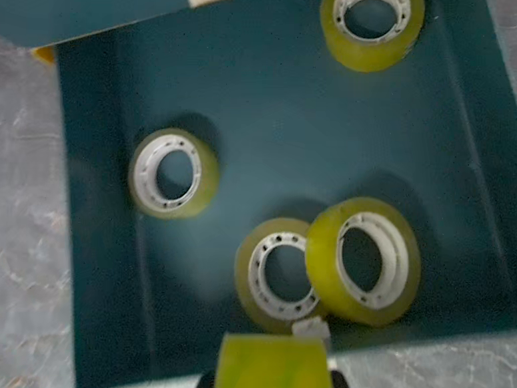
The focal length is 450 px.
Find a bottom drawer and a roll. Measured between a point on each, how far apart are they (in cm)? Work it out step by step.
Bottom drawer: pixel (317, 133), depth ≈ 23.2 cm
Roll: pixel (375, 305), depth ≈ 18.8 cm
Difference in the image plane ≈ 7.1 cm
Depth difference = 23.2 - 18.8 = 4.4 cm
Total distance = √(difference in the image plane² + depth difference²) = √(7.1² + 4.4²) = 8.4 cm
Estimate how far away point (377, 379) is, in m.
0.21
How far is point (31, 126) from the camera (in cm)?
27.0
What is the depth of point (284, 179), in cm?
23.2
